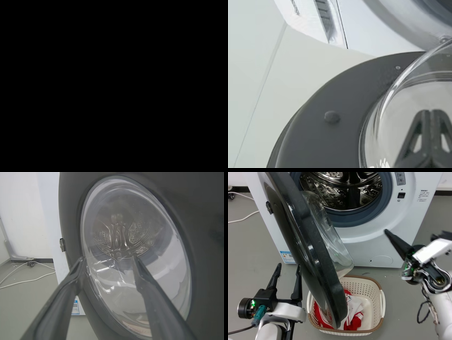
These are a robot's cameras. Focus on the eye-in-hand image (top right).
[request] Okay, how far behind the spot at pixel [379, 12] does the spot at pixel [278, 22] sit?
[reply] 122 cm
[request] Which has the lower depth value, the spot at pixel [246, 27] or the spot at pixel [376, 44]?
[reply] The spot at pixel [376, 44]
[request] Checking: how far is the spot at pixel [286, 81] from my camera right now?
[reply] 152 cm
